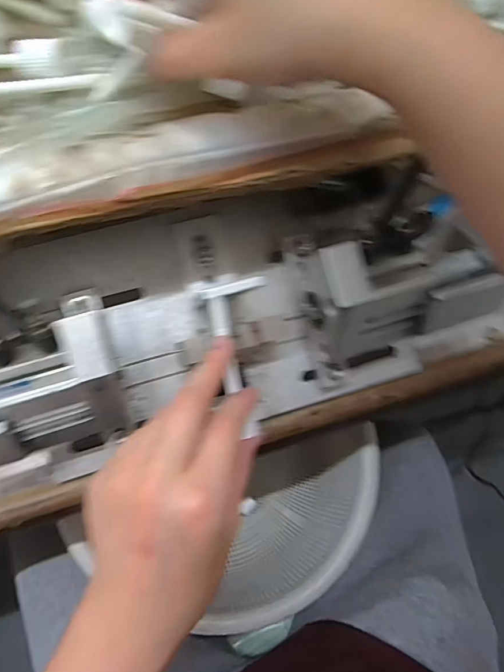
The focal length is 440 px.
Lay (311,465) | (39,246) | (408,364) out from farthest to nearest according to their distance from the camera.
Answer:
(311,465)
(408,364)
(39,246)

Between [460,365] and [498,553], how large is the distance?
0.964 metres

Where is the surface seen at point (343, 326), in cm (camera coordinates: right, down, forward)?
(5.4, -0.6, 28.3)

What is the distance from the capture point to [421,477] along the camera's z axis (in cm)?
55.4

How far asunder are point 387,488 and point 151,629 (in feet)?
1.301

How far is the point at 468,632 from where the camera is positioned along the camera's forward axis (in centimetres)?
42.1

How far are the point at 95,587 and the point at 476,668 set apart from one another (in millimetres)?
380

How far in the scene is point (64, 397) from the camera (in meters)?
0.234

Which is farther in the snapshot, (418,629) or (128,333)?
(418,629)

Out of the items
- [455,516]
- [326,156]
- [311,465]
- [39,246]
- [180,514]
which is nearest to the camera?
[180,514]

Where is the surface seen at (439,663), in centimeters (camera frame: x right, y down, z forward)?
(15.9, 28.4, 40.0)

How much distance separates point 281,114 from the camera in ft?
0.777

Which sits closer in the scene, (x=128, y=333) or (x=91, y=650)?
(x=91, y=650)

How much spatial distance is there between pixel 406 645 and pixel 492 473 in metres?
1.033

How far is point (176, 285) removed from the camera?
303 millimetres

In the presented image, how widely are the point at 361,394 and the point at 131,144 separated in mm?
236

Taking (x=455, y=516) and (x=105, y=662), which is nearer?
(x=105, y=662)

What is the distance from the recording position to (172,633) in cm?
19.6

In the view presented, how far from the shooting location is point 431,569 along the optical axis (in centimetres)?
45.1

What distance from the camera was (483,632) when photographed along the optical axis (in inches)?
17.28

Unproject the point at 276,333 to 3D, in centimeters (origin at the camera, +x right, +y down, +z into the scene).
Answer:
(1.5, -0.2, 32.4)

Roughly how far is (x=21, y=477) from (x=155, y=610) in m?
0.160

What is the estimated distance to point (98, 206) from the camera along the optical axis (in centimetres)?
21.8
